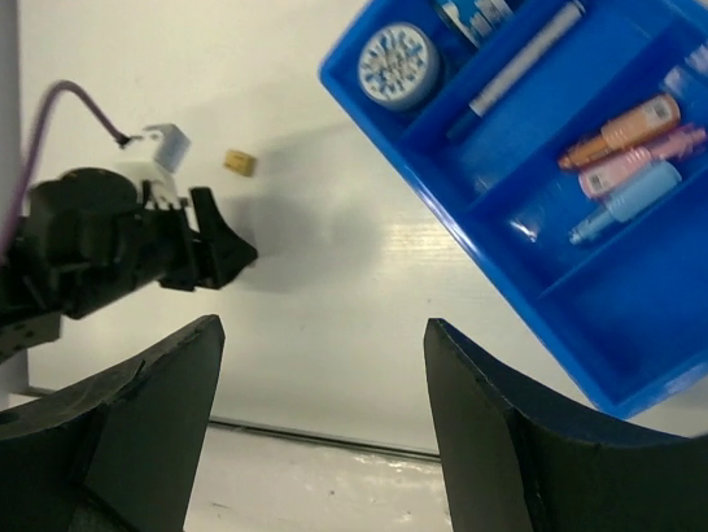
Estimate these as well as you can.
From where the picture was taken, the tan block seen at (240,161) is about 56.2 centimetres away.
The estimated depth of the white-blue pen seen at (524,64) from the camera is 40.5 centimetres.
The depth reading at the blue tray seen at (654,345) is 37.6 centimetres.
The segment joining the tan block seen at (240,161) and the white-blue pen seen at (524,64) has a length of 30.8 centimetres.
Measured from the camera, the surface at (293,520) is 54.0 centimetres away.
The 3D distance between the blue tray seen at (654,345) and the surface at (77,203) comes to 42.9 centimetres.
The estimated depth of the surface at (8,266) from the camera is 36.1 centimetres.
